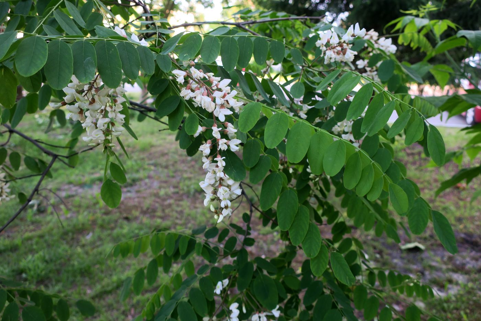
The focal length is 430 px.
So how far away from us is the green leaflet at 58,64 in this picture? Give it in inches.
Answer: Roughly 14.4 inches from the viewpoint.
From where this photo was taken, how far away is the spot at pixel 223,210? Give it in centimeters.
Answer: 40.8 centimeters.
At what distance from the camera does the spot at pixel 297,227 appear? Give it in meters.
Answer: I'd say 0.438 meters.
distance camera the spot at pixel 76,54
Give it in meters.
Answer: Maybe 0.374 meters.
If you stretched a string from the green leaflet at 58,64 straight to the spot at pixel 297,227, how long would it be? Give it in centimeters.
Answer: Around 27.1 centimeters.
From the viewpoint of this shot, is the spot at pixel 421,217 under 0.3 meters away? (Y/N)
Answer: N
